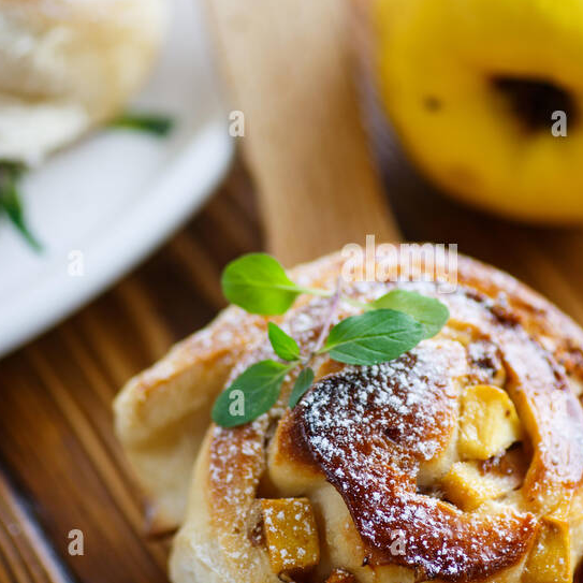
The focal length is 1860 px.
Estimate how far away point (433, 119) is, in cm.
42.4
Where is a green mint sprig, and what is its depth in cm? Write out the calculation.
Location: (335, 338)
Opposite edges: (218, 395), (446, 306)
Size in pixels = √((446 - 218)² + (395 - 306)²) = 245 px
Physical size ≈ 4.6 cm
Depth = focal length × physical size / size in pixels = 1860 × 4.6 / 245 = 34.9 cm
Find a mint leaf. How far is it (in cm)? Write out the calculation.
Location: (372, 337)
Opposite edges: (325, 346), (421, 329)
Size in pixels = √((421 - 325)² + (346 - 329)²) = 97 px
Physical size ≈ 1.8 cm
Depth = focal length × physical size / size in pixels = 1860 × 1.8 / 97 = 34.5 cm
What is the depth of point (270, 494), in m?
0.352
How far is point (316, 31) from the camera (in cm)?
44.6
